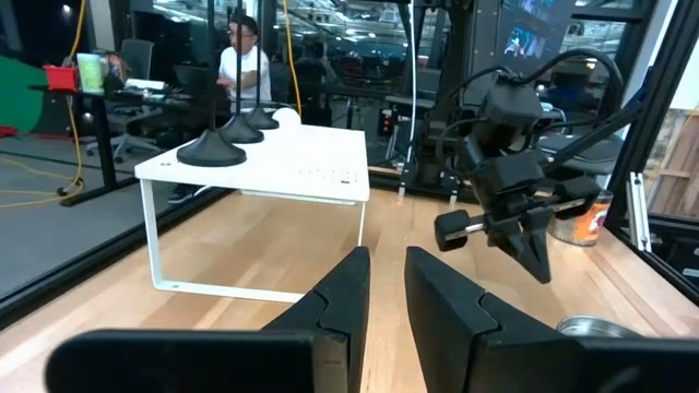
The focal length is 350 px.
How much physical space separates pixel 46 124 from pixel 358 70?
11.517 feet

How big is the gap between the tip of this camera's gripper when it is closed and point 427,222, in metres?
0.531

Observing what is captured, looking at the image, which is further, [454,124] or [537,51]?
[537,51]

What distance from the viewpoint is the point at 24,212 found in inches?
88.75

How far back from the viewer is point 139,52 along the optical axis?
2928mm

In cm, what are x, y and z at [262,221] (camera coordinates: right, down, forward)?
(-14.2, 3.3, 55.9)

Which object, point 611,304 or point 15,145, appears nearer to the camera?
point 611,304

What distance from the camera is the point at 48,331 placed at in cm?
30.1

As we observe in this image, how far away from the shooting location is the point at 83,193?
8.586 ft

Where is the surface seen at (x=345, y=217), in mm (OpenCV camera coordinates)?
(-12, 30, 610)

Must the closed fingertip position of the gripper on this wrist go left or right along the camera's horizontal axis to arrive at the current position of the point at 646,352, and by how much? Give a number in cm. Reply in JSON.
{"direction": "right", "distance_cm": 1.9}

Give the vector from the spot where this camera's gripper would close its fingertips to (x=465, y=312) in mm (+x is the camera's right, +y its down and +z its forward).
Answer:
(11, 2, -44)

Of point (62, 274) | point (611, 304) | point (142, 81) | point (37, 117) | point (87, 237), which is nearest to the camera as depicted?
point (62, 274)

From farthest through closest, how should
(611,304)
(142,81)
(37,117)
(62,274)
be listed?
(37,117), (142,81), (611,304), (62,274)

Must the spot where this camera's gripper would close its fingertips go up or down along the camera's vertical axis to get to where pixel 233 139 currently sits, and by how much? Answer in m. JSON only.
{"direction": "up", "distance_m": 0.095}

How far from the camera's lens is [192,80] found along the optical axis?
2.318 m

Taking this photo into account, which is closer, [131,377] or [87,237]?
[131,377]

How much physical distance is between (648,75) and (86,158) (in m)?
4.134

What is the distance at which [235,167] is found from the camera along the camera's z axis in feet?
1.148

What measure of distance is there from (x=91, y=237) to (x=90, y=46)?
8.314 ft

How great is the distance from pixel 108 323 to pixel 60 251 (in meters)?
2.079

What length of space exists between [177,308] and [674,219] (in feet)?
2.933

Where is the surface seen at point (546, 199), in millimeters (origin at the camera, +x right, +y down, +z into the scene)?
(226, -1, 410)

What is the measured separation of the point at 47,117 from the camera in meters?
3.847

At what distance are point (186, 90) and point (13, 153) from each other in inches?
91.79

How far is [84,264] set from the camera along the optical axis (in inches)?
14.54

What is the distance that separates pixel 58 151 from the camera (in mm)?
3526
